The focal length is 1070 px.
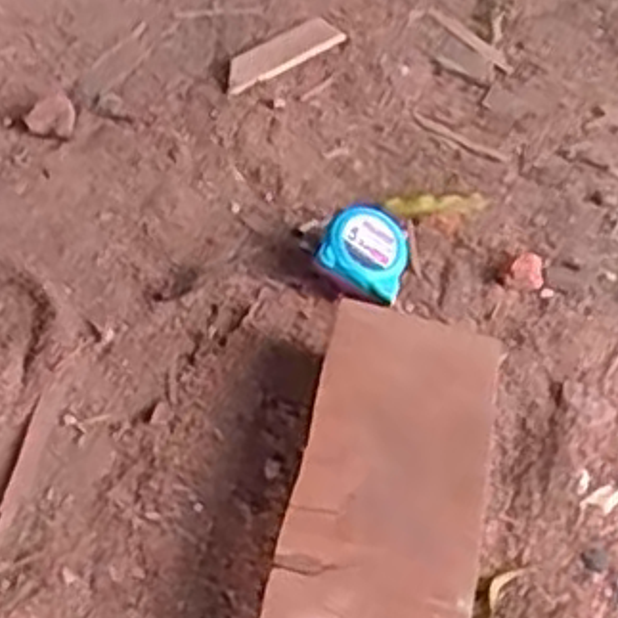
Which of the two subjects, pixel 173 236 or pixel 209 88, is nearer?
pixel 173 236

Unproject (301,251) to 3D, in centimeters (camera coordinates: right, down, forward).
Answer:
(-0.6, -4.3, 81.5)

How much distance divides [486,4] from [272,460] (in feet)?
1.927

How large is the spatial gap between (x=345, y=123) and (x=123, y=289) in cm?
27.1

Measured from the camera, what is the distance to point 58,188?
85.3 cm

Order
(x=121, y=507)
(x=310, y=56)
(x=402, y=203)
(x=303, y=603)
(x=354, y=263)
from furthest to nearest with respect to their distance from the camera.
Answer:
(x=310, y=56) > (x=402, y=203) > (x=354, y=263) > (x=121, y=507) > (x=303, y=603)

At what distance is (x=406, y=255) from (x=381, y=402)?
181 mm

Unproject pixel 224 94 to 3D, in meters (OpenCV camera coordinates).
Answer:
(-0.074, -0.186, 0.934)

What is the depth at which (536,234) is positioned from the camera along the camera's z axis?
884 millimetres

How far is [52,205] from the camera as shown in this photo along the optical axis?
0.844 meters

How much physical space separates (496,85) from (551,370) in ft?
1.098

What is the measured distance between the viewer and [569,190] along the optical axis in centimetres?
92.3

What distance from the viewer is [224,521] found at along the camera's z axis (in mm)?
677

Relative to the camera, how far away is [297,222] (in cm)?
85.4

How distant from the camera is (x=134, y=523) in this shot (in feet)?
2.166

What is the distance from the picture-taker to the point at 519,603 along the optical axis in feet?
2.193

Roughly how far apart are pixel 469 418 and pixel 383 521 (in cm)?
8.8

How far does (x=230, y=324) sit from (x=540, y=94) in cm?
41.8

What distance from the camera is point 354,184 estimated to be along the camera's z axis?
2.940 ft

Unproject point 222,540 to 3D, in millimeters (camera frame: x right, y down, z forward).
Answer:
(-54, 146, 667)

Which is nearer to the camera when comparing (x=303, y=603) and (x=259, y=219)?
(x=303, y=603)

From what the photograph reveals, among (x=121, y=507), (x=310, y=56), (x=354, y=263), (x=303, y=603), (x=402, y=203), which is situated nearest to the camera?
(x=303, y=603)

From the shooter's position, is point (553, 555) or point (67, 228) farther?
point (67, 228)
